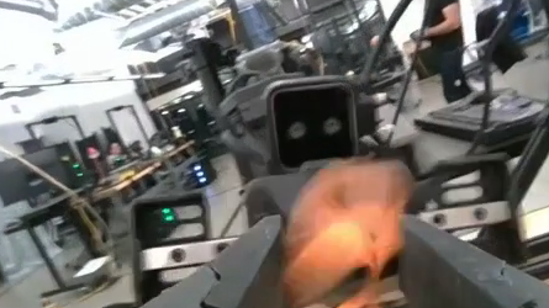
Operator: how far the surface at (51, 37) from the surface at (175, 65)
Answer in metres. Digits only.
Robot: 1.57
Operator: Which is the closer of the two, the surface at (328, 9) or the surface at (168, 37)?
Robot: surface at (328, 9)
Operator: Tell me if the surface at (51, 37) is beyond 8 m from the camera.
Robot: nope
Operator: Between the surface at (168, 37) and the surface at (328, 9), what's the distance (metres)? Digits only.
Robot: 2.38
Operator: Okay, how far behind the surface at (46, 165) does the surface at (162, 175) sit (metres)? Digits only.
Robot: 1.40
